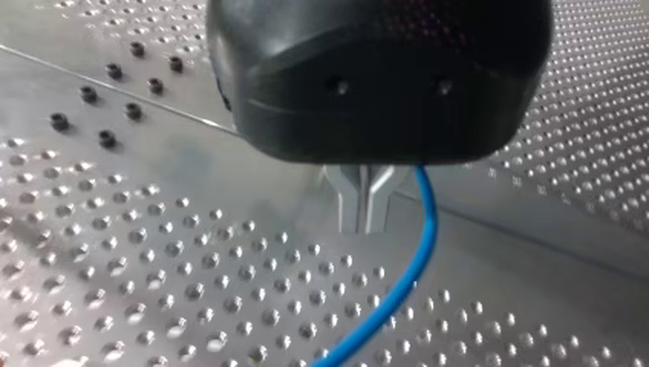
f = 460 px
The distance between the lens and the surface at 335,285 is 25.6cm.
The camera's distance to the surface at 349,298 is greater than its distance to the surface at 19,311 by 4.6cm.
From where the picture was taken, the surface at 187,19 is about 38.7cm away.
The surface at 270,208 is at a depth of 28.0cm.
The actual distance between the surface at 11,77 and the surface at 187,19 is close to 14.3cm.
